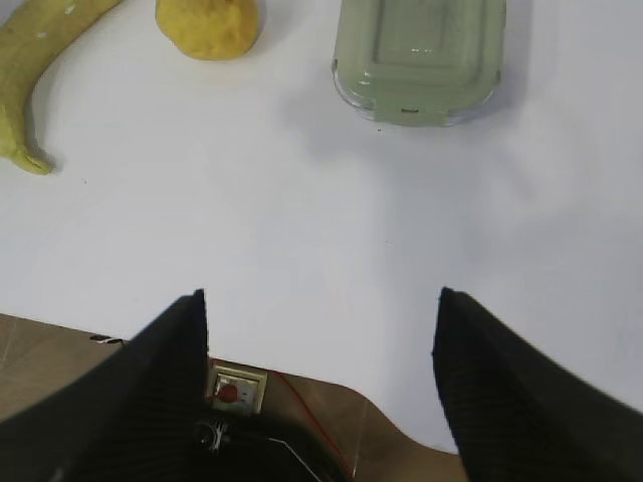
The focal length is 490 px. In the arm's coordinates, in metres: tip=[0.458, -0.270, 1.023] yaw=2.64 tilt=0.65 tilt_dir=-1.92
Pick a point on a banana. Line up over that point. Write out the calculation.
Banana: at (34, 71)
Where the gripper would land: (349, 329)
Error right in the image ≈ -0.249 m
Error up in the image ≈ 0.204 m
Image right, in the arm's axes = (cos(yaw), sin(yaw)) = (cos(2.64), sin(2.64)) = (-0.877, 0.481)
Image up, in the arm's axes = (-sin(yaw), cos(yaw)) = (-0.481, -0.877)
Move = error right × image right + error up × image up = -0.249 × (-0.877, 0.481) + 0.204 × (-0.481, -0.877) = (0.120, -0.299) m
Goal = tip + move = (0.458, -0.270) + (0.120, -0.299) = (0.578, -0.569) m
Distance to move = √(0.120² + (-0.299)²) = 0.322 m
Lined up already (within 0.02 m)? 0.322 ≥ 0.02, so no
